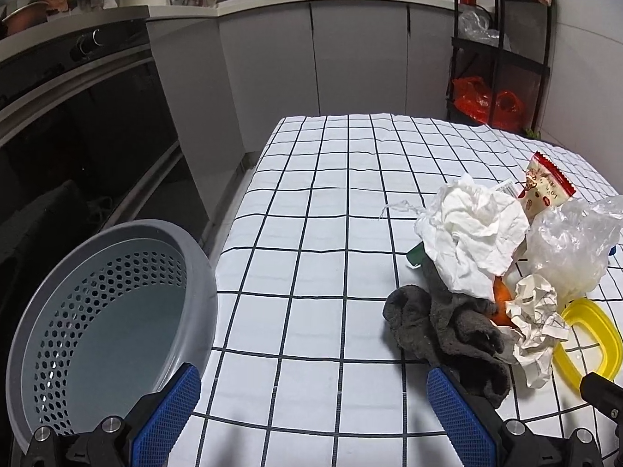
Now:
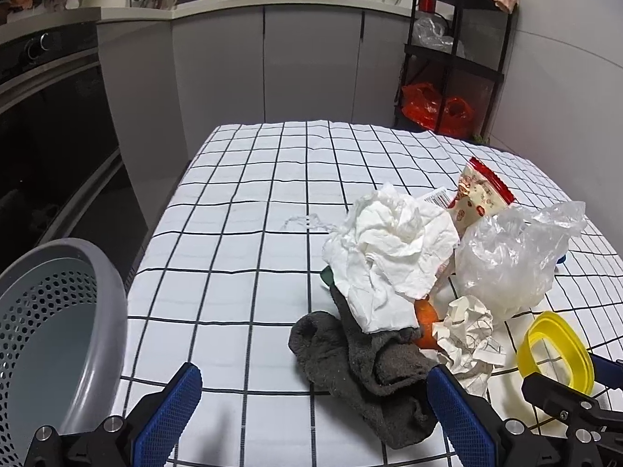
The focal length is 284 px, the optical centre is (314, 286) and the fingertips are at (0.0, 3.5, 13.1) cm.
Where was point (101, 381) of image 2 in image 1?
[193, 351]
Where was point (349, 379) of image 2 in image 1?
[433, 346]
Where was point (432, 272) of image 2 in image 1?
[508, 253]
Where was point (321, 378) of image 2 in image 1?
[409, 342]
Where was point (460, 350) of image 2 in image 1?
[530, 326]
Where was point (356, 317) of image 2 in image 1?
[442, 277]
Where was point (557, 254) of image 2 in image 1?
[610, 243]
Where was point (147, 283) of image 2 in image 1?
[236, 260]
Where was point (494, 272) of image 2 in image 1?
[559, 255]
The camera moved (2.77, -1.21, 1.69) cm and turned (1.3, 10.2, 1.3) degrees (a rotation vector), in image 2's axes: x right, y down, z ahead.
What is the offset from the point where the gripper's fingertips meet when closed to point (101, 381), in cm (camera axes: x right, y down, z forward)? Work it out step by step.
Same point in image 1: (193, 351)
Lens distortion: too large to triangulate
Estimated depth ≈ 13.1 cm
Right of the camera ≈ -13.2 cm
Down from the camera ≈ 5.8 cm
From the fingertips = (right, down, depth) - fingertips = (-13.2, 5.8, 13.1) - (0.0, 3.5, 13.1) = (-13.2, 2.3, 0.0) cm
Between the fingers? no
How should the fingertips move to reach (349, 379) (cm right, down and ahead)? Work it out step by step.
Same point in image 1: (433, 346)
Lens distortion: too large to triangulate
Estimated depth ≈ 13.1 cm
Right of the camera = (x - centre x) * depth / focal length = (349 - 314) * 13.1 / 284 = 1.6 cm
Down from the camera = (y - centre y) * depth / focal length = (379 - 286) * 13.1 / 284 = 4.3 cm
From the fingertips = (right, down, depth) - fingertips = (1.6, 4.3, 13.1) - (0.0, 3.5, 13.1) = (1.6, 0.8, 0.0) cm
Between the fingers? yes
